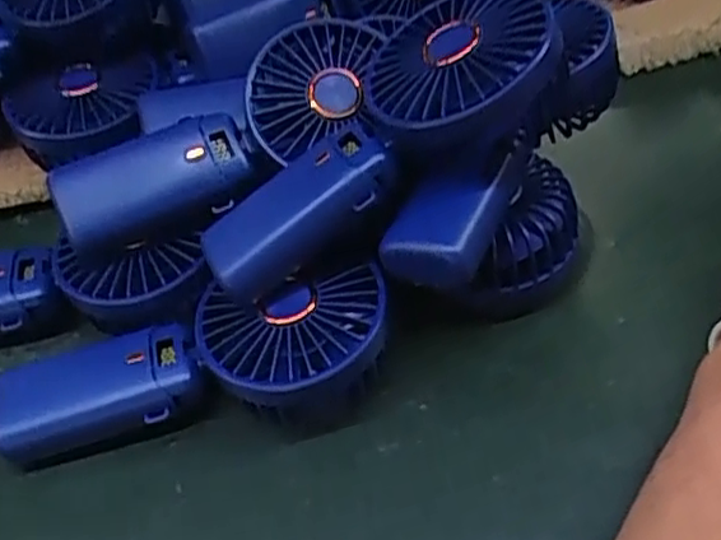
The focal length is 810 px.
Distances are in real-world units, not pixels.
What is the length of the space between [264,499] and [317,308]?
0.284ft

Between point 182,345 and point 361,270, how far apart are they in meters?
0.09

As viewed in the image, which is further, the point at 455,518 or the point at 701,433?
the point at 455,518

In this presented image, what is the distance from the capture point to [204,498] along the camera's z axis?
361mm

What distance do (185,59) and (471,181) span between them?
0.21 m

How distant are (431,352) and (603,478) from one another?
10.0 centimetres

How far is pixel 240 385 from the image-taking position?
348 mm

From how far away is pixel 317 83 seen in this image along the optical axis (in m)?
0.39

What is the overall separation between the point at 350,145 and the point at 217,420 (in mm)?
141

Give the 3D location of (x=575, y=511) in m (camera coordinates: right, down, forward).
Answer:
(0.089, 0.100, 0.335)

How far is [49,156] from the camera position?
46.5 centimetres

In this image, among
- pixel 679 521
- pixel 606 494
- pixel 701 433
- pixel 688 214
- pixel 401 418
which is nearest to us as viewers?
pixel 679 521

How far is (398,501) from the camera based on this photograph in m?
0.35

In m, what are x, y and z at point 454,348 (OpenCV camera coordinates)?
(0.046, 0.039, 0.399)

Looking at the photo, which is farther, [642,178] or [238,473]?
[642,178]

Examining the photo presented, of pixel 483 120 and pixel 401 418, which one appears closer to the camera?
pixel 483 120

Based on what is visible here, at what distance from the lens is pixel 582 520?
33.1cm

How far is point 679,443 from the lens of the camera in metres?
0.31

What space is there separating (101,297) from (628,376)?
0.828ft

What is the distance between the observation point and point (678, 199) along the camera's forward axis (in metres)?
0.46

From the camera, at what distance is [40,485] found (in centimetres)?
37.3

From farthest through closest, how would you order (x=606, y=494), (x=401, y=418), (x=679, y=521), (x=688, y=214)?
(x=688, y=214) → (x=401, y=418) → (x=606, y=494) → (x=679, y=521)

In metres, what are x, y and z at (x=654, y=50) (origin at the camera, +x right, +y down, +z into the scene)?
(0.190, -0.142, 0.522)
